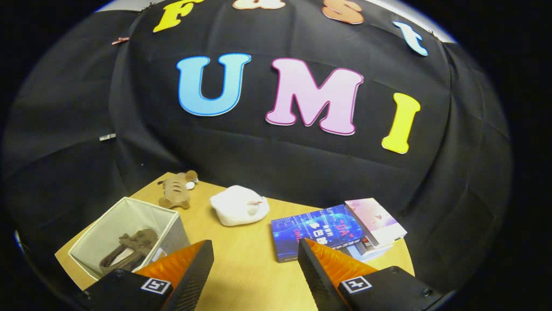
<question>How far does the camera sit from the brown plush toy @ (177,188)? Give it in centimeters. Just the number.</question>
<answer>57.6</answer>
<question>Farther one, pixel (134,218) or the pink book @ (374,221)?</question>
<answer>pink book @ (374,221)</answer>
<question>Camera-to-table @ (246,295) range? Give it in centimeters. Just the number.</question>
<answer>27.6</answer>
